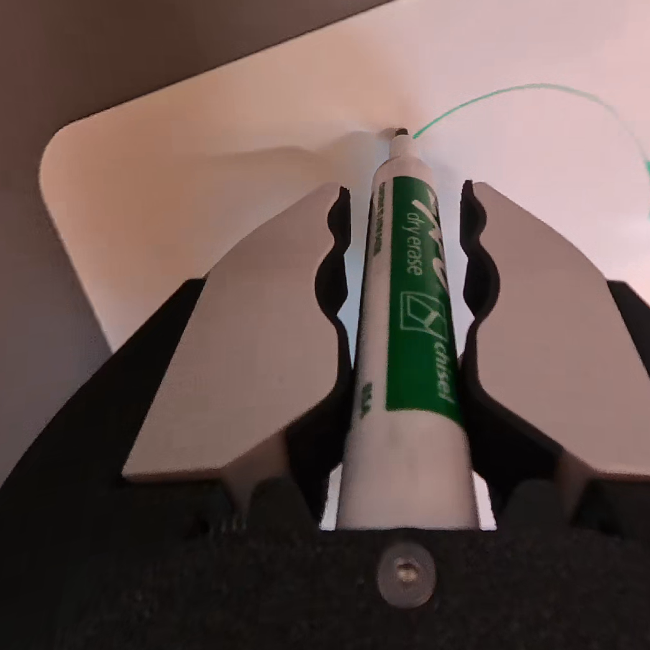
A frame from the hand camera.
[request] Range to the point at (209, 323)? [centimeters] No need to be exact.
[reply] Roughly 9 centimeters.
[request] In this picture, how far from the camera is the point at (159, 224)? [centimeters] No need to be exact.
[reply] Roughly 18 centimeters.
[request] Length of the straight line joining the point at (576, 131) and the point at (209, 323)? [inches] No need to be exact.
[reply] Roughly 5 inches.
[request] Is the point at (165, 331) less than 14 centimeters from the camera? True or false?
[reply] True.
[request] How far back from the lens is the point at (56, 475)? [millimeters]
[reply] Roughly 74 millimeters.
